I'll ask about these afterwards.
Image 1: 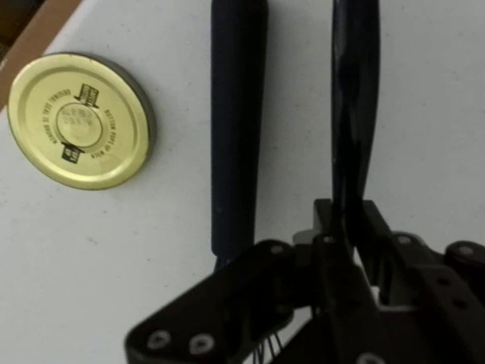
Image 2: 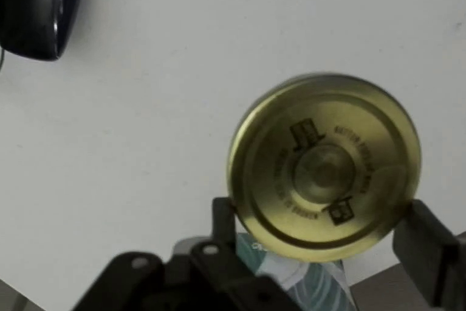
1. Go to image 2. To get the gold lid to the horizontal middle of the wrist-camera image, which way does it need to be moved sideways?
Left.
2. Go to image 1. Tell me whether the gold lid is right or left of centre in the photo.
Left.
